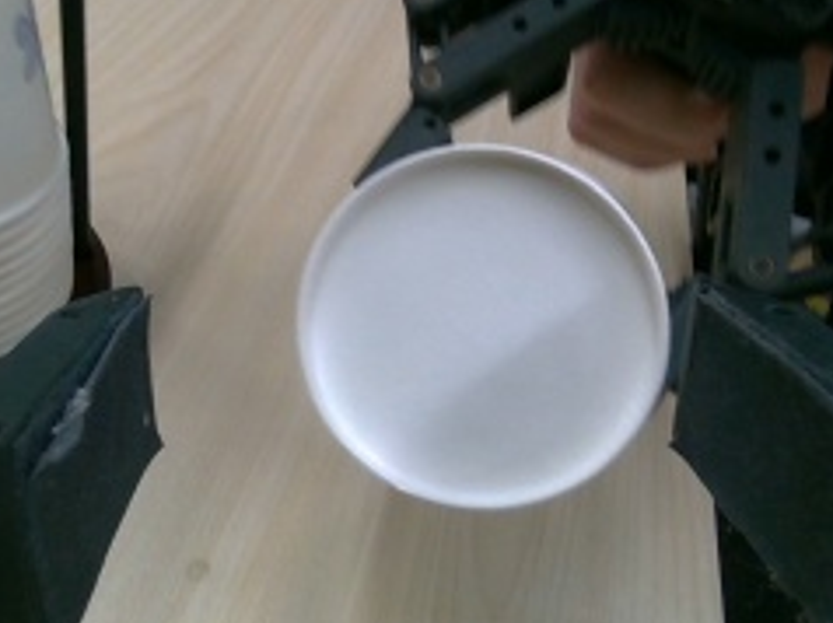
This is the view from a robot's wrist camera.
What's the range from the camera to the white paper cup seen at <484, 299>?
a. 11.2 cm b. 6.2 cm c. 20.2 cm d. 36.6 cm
a.

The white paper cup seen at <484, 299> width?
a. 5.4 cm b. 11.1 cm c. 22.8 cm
a.

